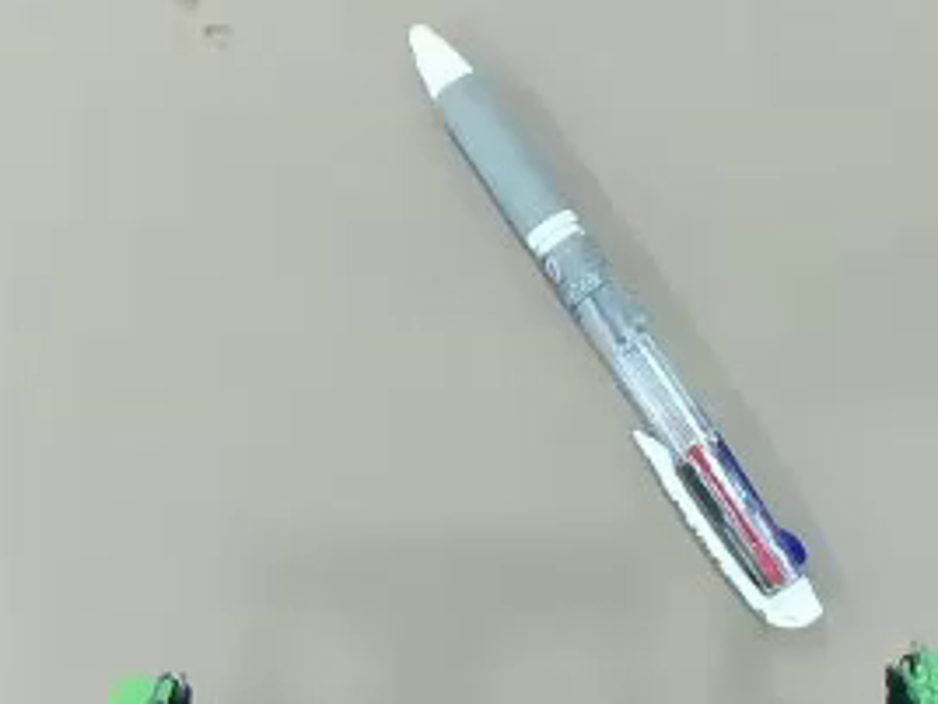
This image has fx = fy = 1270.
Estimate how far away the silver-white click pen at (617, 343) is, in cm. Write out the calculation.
True size ≈ 14.0 cm
Opposite edges: (410, 33), (804, 624)
Size in pixels = sqrt((804 - 410)^2 + (624 - 33)^2) = 710 px
Distance = focal length * true size / size in pixels = 1270 * 14.0 / 710 = 25.0 cm
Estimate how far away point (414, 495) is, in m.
0.248
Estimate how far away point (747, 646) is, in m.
0.236
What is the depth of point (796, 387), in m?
0.241
